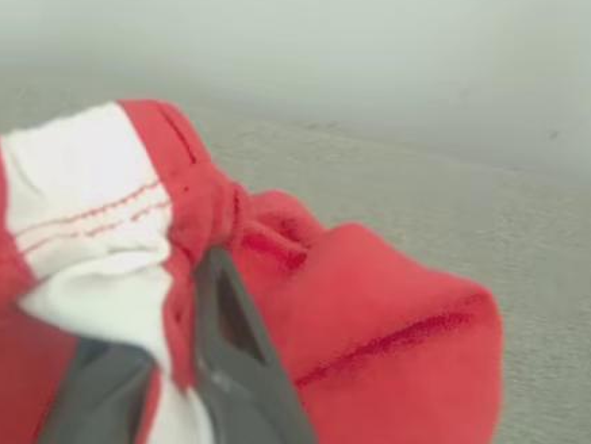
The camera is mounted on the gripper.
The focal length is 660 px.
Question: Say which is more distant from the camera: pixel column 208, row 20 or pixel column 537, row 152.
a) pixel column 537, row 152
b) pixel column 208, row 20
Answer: a

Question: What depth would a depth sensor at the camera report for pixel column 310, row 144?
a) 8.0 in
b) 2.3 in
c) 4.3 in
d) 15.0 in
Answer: d

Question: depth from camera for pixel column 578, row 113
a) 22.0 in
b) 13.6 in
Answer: a

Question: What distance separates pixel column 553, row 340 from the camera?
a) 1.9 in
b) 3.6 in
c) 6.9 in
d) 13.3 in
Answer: d

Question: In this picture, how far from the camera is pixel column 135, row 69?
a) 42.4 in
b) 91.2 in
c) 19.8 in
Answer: c

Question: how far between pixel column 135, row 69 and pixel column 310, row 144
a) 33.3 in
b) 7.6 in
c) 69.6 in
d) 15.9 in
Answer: b

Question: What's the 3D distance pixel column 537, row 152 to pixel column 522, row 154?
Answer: 0.4 in

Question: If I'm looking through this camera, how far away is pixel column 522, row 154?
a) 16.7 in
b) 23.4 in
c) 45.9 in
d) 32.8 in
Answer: b

